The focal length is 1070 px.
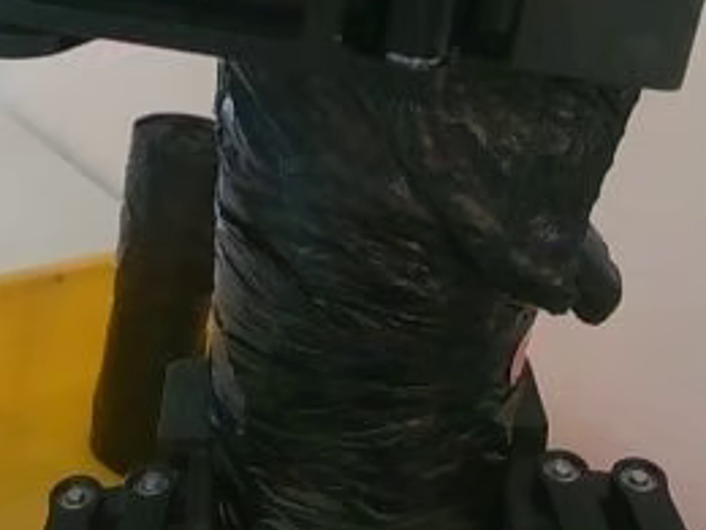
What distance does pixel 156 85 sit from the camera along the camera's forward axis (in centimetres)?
68.7

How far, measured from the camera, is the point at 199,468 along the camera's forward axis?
0.512 feet

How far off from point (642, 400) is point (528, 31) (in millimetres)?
427

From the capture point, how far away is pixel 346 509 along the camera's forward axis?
0.15 meters

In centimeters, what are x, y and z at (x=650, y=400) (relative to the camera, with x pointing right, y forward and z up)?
(13.8, 51.2, -6.2)

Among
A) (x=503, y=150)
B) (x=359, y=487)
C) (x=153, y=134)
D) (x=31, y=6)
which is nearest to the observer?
(x=31, y=6)

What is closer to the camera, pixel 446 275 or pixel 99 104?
pixel 446 275

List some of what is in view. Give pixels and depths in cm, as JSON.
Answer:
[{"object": "garbage bag", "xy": [408, 289], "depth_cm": 13.5}]

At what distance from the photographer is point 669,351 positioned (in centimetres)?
50.0

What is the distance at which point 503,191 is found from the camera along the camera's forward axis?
13.0 centimetres

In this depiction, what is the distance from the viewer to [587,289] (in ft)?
0.46

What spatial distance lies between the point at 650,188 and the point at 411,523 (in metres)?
0.37

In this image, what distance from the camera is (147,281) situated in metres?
0.44

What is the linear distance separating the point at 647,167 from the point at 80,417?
0.947 feet

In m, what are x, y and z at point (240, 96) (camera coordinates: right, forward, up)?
(-0.014, 0.128, 0.021)

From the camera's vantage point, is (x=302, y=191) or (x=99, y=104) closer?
(x=302, y=191)

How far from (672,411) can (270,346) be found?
0.40 m

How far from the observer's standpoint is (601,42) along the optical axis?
0.12 metres
